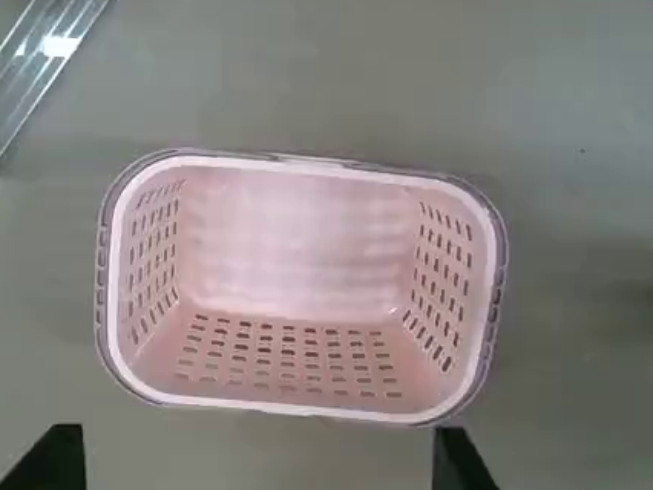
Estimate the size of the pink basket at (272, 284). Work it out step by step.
Physical size ≈ 29.7 cm
Opposite edges: (99, 270), (499, 303)
Apparent size = sqrt((499 - 99)^2 + (303 - 270)^2) = 401 px
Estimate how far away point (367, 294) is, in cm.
61.7
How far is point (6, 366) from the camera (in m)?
0.633
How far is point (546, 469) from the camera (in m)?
0.671
